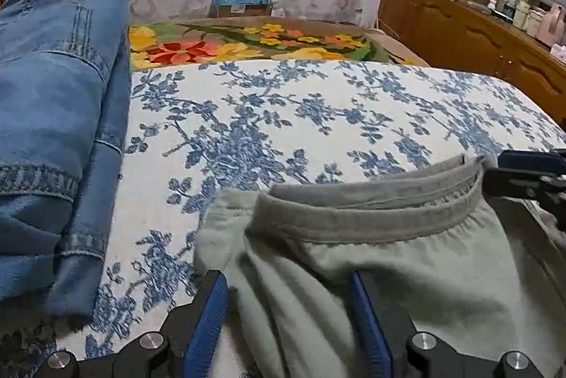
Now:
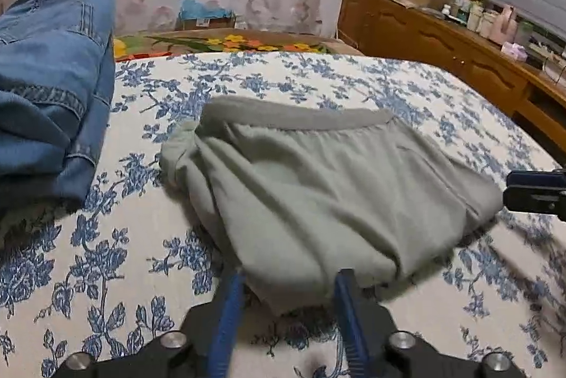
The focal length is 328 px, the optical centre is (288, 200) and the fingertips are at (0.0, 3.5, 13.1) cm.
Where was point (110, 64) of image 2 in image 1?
[123, 80]
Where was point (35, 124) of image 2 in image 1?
out of view
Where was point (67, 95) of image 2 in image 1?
[45, 174]
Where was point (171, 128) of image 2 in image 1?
[207, 186]
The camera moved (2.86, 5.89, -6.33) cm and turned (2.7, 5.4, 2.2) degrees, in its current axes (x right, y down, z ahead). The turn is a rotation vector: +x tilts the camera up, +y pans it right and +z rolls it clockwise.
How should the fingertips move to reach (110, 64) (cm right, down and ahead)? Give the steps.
Same point in image 1: (123, 80)
Lens distortion: too large to triangulate
Depth ~ 25.8 cm
Right of the camera ~ -16.8 cm
Down from the camera ~ -12.9 cm
Offset = (right, down, depth) - fingertips = (-16.8, -12.9, 25.8) - (0.0, 3.5, 13.1) = (-16.8, -16.4, 12.7) cm
Would closing now pinch that exact spot? no
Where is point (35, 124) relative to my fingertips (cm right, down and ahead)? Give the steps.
Same point in image 1: out of view, so can't triangulate
Depth ~ 13.1 cm
Right of the camera ~ -13.3 cm
Down from the camera ~ -4.0 cm
Offset = (right, down, depth) - fingertips = (-13.3, -4.0, 13.1) - (0.0, 3.5, 13.1) = (-13.3, -7.5, 0.0) cm
Would closing now pinch that exact spot? no
